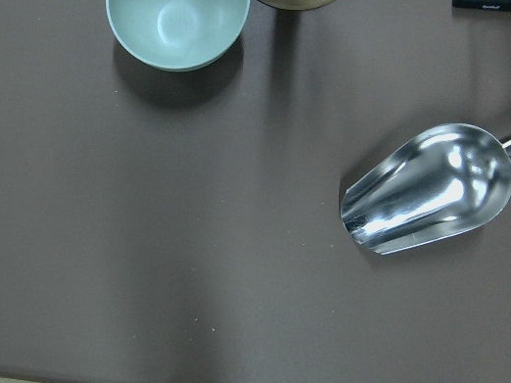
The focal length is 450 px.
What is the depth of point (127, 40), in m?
0.432
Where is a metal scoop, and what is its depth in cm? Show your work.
Location: (427, 200)
Edge pixels: (412, 138), (445, 238)
Span in the image = sqrt((445 - 412)^2 + (238 - 138)^2) = 105 px
True span ≈ 9.4 cm
Distance = focal length * true span / span in the image = 450 * 9.4 / 105 = 40.3 cm
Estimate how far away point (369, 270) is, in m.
0.442
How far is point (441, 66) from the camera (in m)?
0.451
